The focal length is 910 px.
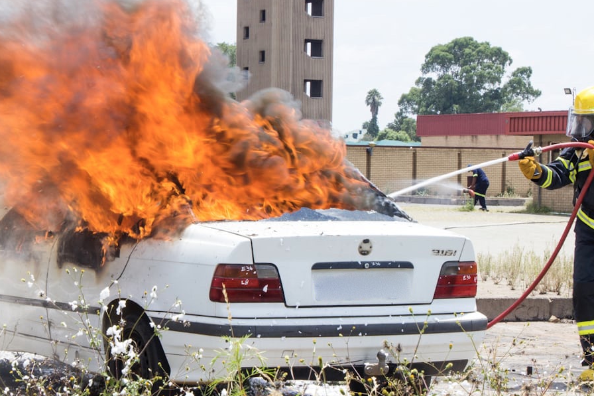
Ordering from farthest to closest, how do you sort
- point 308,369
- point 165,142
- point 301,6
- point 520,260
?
point 301,6
point 520,260
point 165,142
point 308,369

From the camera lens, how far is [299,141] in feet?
20.5

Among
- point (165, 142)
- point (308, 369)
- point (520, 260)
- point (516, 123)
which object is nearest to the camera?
point (308, 369)

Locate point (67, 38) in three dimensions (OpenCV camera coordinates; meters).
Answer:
(-1.58, -1.10, 6.21)

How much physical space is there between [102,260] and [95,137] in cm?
84

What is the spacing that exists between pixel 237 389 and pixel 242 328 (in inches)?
30.1

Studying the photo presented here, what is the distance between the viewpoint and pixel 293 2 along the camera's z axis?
2303 inches

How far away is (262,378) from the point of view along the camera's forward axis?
175 inches

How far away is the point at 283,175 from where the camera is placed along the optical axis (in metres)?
5.74

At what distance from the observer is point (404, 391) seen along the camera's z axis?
428 cm

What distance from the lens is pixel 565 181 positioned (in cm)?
691

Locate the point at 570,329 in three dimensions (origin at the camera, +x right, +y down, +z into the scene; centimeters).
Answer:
(259, 124, 880)

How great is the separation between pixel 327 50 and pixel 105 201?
55645mm

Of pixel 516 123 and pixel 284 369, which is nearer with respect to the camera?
pixel 284 369

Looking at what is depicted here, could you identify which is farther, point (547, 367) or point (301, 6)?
point (301, 6)

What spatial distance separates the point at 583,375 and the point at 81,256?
9.84 ft

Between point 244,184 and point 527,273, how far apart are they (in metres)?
5.80

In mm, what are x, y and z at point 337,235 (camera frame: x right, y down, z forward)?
(212, 197, 4878)

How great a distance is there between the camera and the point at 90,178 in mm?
5557

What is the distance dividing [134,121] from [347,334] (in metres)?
1.96

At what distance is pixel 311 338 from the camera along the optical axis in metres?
4.68

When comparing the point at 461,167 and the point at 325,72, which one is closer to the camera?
the point at 461,167

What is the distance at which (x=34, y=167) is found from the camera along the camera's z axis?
5865mm
